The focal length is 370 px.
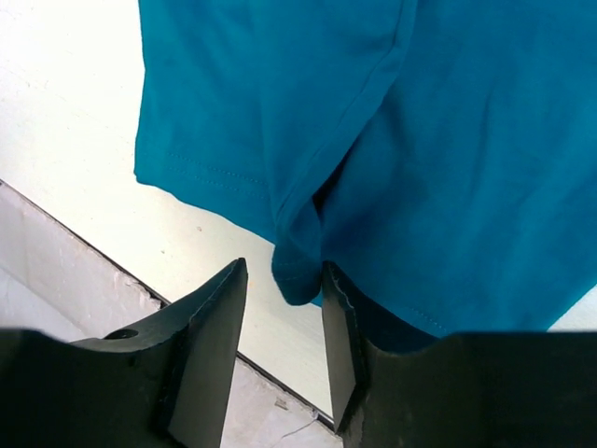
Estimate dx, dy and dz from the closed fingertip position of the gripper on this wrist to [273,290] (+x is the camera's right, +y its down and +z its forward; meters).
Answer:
(-0.007, 0.017, 0.049)

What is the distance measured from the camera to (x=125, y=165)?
0.20m

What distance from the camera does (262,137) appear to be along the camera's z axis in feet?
0.51

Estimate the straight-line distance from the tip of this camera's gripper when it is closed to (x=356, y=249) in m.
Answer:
0.03

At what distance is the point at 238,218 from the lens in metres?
0.18

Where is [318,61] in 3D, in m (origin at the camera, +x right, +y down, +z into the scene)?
(0.007, -0.059, 0.127)

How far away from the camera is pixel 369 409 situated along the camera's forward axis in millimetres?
59

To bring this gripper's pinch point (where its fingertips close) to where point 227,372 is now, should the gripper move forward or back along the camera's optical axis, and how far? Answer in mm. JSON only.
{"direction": "back", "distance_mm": 39}

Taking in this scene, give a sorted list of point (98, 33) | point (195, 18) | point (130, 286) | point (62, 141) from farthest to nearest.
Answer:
1. point (130, 286)
2. point (62, 141)
3. point (98, 33)
4. point (195, 18)

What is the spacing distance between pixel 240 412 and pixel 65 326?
18.7 cm

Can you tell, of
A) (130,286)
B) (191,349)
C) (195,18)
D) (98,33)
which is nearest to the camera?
(191,349)

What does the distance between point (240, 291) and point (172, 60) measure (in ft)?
0.35

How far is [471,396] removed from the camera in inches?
1.19

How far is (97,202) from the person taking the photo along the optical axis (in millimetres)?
230

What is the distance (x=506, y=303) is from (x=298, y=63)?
0.398 ft

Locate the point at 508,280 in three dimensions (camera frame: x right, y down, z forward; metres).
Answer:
(0.081, 0.020, 0.139)

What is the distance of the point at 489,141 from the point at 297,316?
12.7cm

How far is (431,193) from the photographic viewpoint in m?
0.14

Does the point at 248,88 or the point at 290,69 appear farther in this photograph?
the point at 248,88

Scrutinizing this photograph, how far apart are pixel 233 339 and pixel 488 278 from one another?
0.326ft

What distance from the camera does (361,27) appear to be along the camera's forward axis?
0.395 ft

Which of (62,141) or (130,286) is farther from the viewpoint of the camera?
(130,286)

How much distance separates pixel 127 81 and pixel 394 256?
0.15 meters

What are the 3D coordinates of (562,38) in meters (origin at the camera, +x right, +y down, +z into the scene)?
(0.076, -0.055, 0.104)

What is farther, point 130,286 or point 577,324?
point 130,286

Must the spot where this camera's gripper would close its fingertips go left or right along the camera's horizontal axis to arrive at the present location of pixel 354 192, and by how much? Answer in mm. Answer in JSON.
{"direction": "right", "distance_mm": 29}

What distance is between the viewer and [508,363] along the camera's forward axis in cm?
3.1
